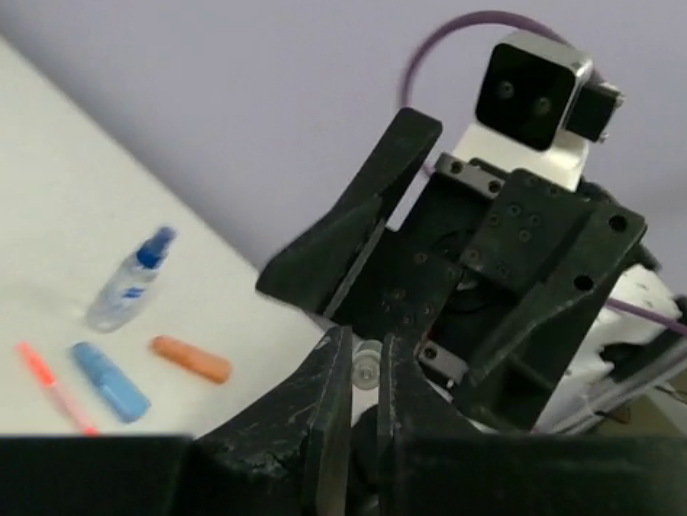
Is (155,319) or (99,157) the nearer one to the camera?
(155,319)

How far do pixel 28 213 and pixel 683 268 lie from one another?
759 mm

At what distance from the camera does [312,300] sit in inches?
8.34

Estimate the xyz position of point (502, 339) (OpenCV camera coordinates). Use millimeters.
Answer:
(52, 27, 181)

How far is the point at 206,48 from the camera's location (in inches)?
29.58

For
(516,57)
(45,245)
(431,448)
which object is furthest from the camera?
(45,245)

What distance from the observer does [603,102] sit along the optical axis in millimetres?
244

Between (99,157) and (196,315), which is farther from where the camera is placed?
(99,157)

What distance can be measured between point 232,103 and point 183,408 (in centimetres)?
40.7

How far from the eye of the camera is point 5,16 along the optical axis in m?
0.81

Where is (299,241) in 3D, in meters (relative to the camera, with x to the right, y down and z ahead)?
(-0.014, -0.005, 0.190)

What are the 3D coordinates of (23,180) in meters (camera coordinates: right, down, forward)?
(-0.334, -0.081, 0.625)

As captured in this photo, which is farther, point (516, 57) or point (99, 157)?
point (99, 157)

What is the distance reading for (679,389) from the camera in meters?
0.81

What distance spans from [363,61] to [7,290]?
45.7 centimetres

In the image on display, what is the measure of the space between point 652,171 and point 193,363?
22.51 inches

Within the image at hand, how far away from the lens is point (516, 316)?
7.36 inches

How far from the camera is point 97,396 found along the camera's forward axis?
503 millimetres

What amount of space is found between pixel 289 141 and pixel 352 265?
0.56 meters

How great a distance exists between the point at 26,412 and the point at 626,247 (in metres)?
0.45

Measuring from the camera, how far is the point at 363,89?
719mm

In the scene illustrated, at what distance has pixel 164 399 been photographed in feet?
1.79

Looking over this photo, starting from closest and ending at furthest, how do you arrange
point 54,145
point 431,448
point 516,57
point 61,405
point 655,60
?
point 431,448, point 516,57, point 61,405, point 655,60, point 54,145
